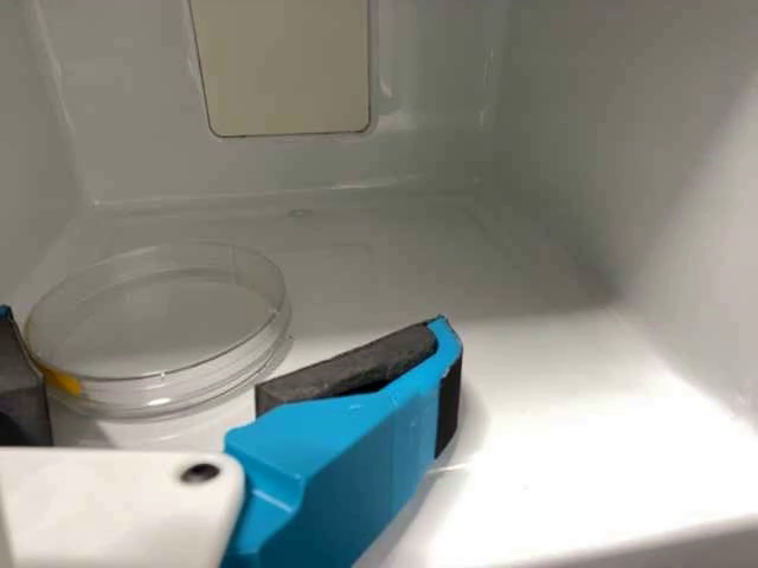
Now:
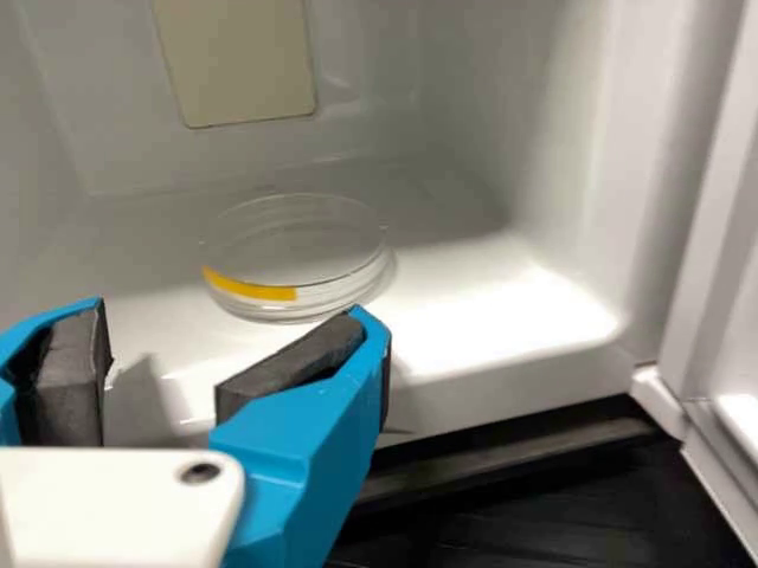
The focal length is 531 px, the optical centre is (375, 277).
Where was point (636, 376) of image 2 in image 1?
out of view
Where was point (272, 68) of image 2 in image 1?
[321, 72]
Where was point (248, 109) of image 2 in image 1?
[287, 119]
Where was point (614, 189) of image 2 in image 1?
out of view
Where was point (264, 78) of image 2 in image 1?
[310, 84]
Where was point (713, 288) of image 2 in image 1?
out of view
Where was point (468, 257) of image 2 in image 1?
[569, 345]
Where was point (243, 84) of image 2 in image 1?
[284, 89]
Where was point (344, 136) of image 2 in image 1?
[396, 158]
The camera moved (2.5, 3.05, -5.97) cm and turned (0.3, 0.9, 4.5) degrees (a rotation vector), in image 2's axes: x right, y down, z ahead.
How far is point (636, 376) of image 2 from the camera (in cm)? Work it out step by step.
Same point in image 1: out of view, so can't triangulate
Estimated depth ≈ 21.8 cm
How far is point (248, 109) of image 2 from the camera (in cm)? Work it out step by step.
Same point in image 1: (287, 119)
Lens distortion: small
Without the rotation = (287, 119) rotated by (-0.3, -0.9, -4.5) degrees = (267, 129)
Shift in y = 129 − 109 = 20 px
Pixels from centre = 129 − 277 = -148 px
Depth = (focal length × move down − pixels from centre × move ahead) ÷ shift = (531 × 3.05 − (-148) × (-5.97)) ÷ 20 = (1619.55 − 883.56) ÷ 20 = 735.99 ÷ 20 = 36.8 cm
